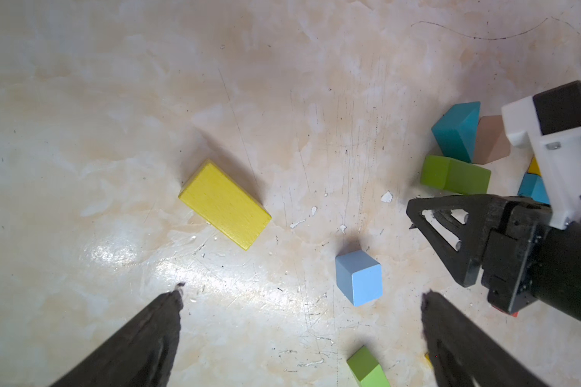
Verify: TCP axis passes within 3.7 centimetres of the yellow rectangular wooden brick at (212, 195). True or false? -> false
From the fingertips, how far forward (along the gripper axis) is the yellow rectangular wooden brick at (212, 195) in cm? -> 8.2 centimetres
How far does the hand have to reach forward to get level with the green block at (451, 175) in cm? -> 15.2 centimetres
In which direction and by how much should the end effector translate sideways to align with the green block at (451, 175) in cm? -> 14.8 centimetres right
